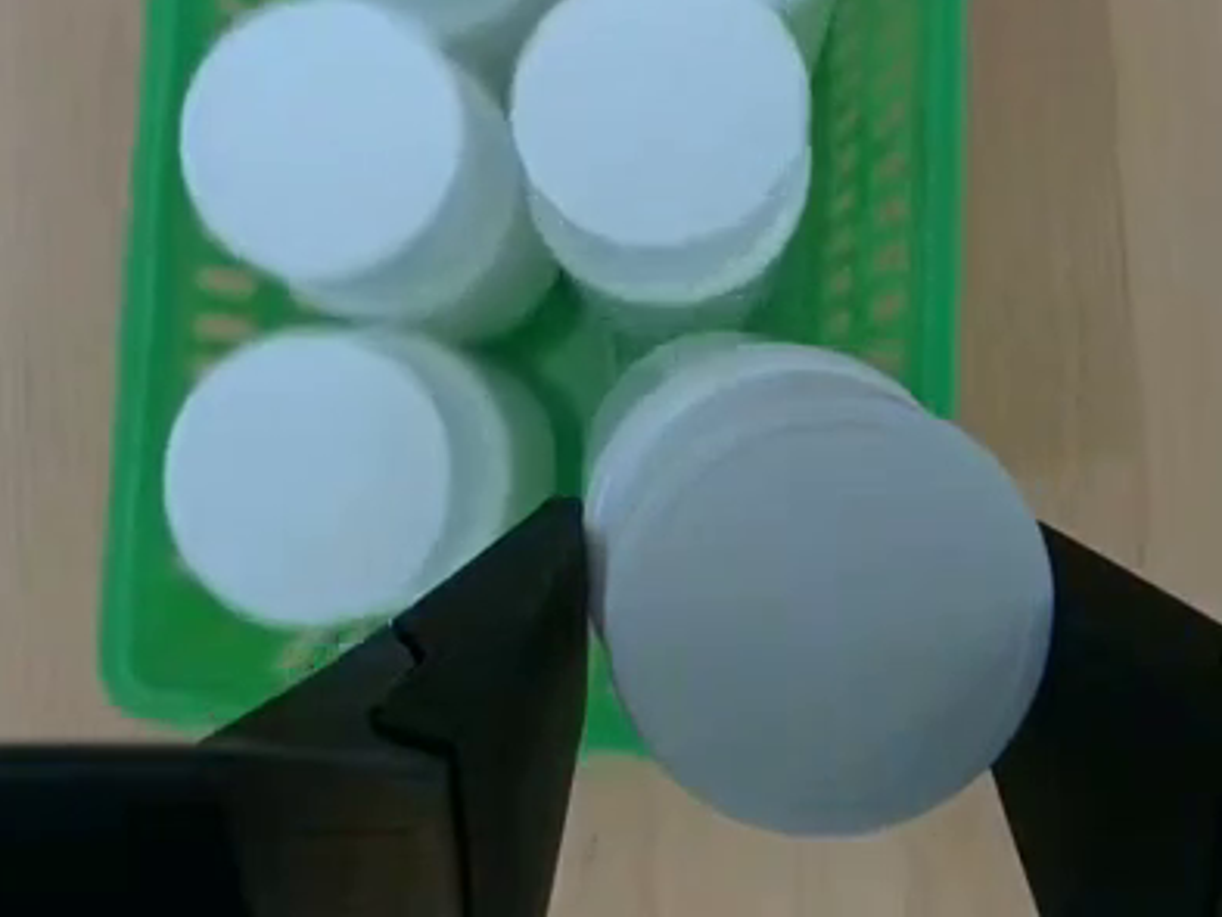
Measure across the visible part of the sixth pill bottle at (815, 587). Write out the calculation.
Real size ≈ 3.6 cm
Opposite edges: (592, 587), (1052, 587)
Apparent size = 1052 - 592 = 460 px
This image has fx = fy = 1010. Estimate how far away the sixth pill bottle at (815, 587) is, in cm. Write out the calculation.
Distance from the camera = focal length * real size / apparent size = 1010 * 3.6 / 460 = 7.9 cm
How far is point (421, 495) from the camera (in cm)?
12.0
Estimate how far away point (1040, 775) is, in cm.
8.2
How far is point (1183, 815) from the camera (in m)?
0.063
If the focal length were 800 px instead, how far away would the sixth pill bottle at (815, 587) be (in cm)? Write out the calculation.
Distance from the camera = focal length * real size / apparent size = 800 * 3.6 / 460 = 6.3 cm
